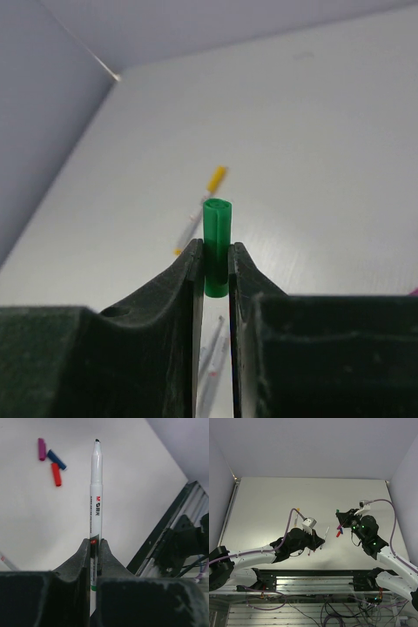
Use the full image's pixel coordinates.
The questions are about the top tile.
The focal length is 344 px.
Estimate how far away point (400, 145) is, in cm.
38.5
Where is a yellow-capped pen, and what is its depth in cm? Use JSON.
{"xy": [215, 182], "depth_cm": 48.8}
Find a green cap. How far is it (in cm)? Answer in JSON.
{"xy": [217, 239], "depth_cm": 14.3}
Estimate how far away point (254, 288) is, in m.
0.091
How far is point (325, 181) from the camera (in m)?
0.410
